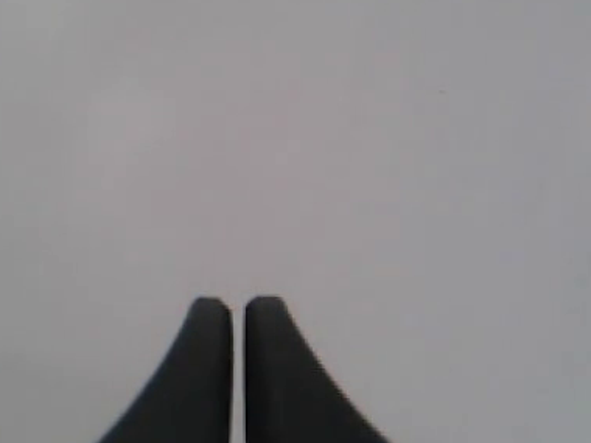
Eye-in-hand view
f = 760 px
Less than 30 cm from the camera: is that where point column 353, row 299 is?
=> No
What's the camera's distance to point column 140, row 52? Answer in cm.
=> Around 66.5 cm
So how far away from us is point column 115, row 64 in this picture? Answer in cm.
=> Around 66.8 cm
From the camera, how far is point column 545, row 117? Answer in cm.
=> Around 68.6 cm
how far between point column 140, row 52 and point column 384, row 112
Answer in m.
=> Around 0.225 m
